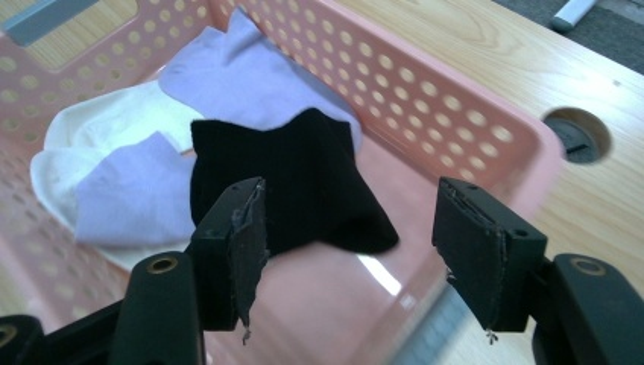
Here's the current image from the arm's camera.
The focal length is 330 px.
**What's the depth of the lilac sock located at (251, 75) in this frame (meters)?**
Roughly 0.264 m.

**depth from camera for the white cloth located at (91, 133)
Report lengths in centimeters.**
Roughly 25.3 cm.

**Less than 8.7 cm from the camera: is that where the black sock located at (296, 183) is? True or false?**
False

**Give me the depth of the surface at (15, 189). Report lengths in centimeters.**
19.2 cm from the camera.

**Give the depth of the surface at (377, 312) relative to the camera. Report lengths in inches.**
It's 7.9 in away.

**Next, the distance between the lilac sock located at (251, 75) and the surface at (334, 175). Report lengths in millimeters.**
Estimated: 124 mm.

